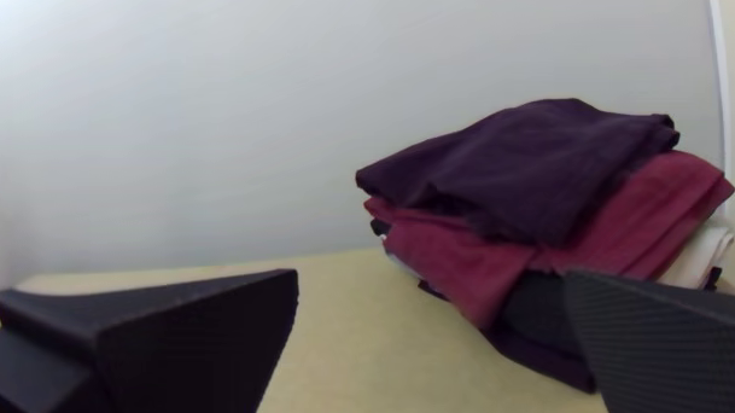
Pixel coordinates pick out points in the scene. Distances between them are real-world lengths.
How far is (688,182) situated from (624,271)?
95 millimetres

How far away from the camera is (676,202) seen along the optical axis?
22.4 centimetres

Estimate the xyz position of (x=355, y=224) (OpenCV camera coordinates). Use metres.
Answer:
(-0.019, 0.027, 0.650)

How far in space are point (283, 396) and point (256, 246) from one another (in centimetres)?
40.7

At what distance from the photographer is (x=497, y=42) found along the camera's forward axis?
21.69 inches

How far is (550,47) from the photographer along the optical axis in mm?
541

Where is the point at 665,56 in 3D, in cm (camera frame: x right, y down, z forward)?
(47.8, -24.3, 51.4)

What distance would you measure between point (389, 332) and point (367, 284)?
114 mm

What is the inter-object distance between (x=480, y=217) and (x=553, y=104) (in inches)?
6.30

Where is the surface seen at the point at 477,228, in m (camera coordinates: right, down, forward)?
(0.083, 0.018, 0.310)

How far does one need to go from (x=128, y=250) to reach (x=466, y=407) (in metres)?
0.729

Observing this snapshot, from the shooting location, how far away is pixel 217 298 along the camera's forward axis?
73 millimetres

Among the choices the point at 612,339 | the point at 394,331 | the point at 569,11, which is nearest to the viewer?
the point at 612,339

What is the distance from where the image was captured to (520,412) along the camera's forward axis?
23.2 centimetres

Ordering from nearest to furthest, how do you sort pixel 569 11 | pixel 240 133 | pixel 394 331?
pixel 394 331 → pixel 569 11 → pixel 240 133

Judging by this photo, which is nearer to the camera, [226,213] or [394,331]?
[394,331]

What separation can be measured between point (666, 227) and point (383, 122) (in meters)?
0.446

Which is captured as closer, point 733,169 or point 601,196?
point 601,196

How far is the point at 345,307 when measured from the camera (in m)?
0.431

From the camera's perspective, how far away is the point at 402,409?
264mm

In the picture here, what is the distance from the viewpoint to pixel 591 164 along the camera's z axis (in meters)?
0.246

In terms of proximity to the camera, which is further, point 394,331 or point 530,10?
point 530,10

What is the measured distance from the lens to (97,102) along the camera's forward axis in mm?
661
